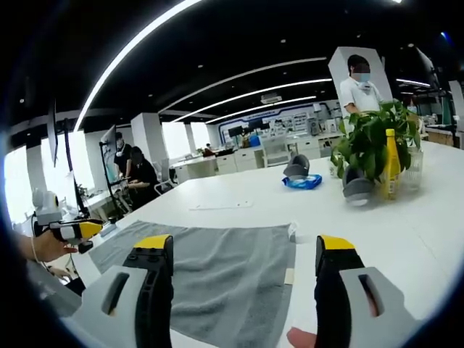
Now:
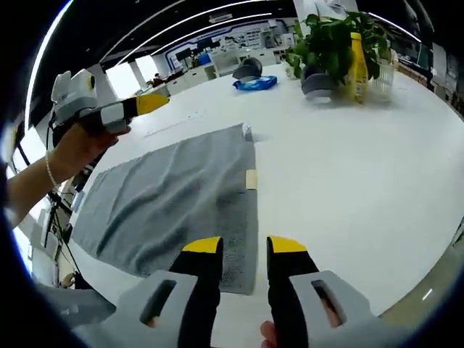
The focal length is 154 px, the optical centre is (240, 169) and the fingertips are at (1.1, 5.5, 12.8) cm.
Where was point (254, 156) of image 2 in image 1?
[295, 256]
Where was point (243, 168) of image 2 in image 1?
[283, 266]
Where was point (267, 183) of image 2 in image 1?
[303, 279]
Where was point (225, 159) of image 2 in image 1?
[268, 255]
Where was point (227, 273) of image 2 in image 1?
[251, 341]
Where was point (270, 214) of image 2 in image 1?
[299, 304]
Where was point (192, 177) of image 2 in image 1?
[236, 265]
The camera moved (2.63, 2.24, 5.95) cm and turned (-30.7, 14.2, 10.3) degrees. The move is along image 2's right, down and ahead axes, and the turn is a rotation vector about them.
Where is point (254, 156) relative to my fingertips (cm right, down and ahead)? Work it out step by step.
Match in image 1: (295, 256)
Lens distortion: too large to triangulate
Depth by eye ≈ 27.4 cm
Right of the camera = (x - centre x) · depth / focal length = (254 - 240) · 27.4 / 154 = 2.5 cm
Down from the camera = (y - centre y) · depth / focal length = (156 - 169) · 27.4 / 154 = -2.3 cm
Offset = (right, down, depth) - fingertips = (2.5, -2.3, 27.4) - (1.1, 5.5, 12.8) = (1.4, -7.8, 14.6) cm
Between the fingers? no
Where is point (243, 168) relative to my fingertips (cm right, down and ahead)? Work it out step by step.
Match in image 1: (283, 266)
Lens distortion: too large to triangulate
Depth by eye ≈ 26.1 cm
Right of the camera = (x - centre x) · depth / focal length = (243 - 240) · 26.1 / 154 = 0.5 cm
Down from the camera = (y - centre y) · depth / focal length = (168 - 169) · 26.1 / 154 = -0.2 cm
Offset = (right, down, depth) - fingertips = (0.5, -0.2, 26.1) - (1.1, 5.5, 12.8) = (-0.6, -5.7, 13.3) cm
Between the fingers? no
